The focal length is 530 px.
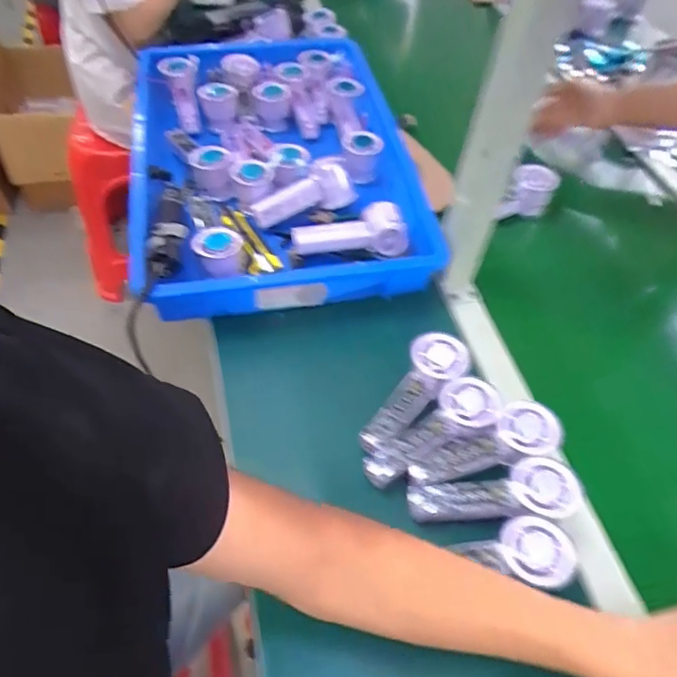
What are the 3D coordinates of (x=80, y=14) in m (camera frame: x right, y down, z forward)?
(-0.570, -0.716, 1.174)

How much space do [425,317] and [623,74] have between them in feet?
2.878

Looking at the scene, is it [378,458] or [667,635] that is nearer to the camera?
[667,635]

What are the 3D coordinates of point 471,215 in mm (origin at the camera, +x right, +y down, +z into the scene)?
(164, -152, 654)

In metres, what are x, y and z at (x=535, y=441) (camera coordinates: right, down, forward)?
(0.193, 0.100, 0.520)

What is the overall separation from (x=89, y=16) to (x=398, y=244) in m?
0.945

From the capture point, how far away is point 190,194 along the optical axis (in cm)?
79.3

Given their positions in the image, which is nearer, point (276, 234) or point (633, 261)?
point (276, 234)

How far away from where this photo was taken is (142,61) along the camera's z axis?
110.5 cm

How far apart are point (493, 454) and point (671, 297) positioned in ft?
2.064

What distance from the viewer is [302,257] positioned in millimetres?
735

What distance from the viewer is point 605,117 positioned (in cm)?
91.2

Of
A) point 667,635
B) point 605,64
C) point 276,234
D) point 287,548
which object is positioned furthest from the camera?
point 605,64

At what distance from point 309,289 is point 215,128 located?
0.456 m

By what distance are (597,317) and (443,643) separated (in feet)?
2.443

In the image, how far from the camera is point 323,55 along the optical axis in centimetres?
103.9

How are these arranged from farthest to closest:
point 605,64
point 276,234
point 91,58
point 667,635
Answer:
point 91,58 > point 605,64 > point 276,234 > point 667,635

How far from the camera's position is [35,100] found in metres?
2.088

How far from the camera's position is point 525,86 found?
19.58 inches

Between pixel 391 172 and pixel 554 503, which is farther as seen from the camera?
pixel 391 172

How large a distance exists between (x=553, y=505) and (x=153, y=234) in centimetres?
52.6

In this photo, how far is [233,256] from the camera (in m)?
0.668

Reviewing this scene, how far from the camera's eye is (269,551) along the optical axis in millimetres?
338
